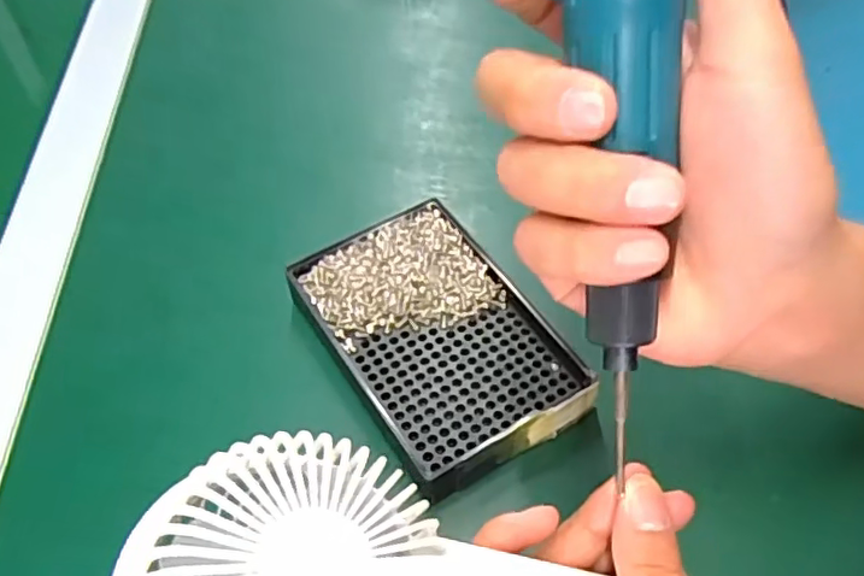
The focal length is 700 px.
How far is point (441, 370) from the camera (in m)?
0.324
